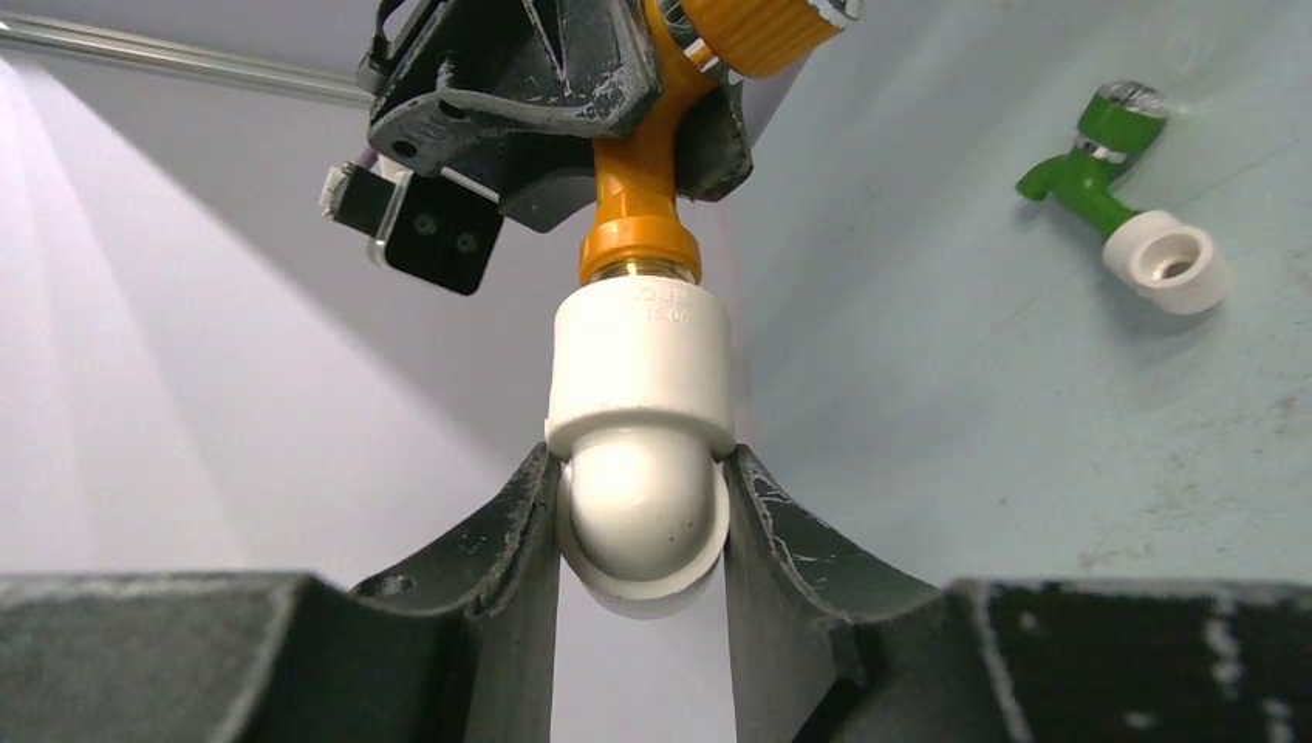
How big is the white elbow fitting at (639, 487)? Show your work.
Real size ≈ 6.5 cm
Edge pixels: (639, 276), (639, 616)
Size in the image = 616 - 276 = 340 px
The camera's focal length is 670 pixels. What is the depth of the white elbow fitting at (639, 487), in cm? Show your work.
Distance = focal length × real size / size in the image = 670 × 6.5 / 340 = 12.8 cm
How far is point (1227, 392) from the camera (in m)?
0.329
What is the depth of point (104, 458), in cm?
66.9
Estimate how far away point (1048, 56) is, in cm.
45.0
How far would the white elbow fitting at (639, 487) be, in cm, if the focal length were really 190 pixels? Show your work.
Distance = focal length × real size / size in the image = 190 × 6.5 / 340 = 3.6 cm
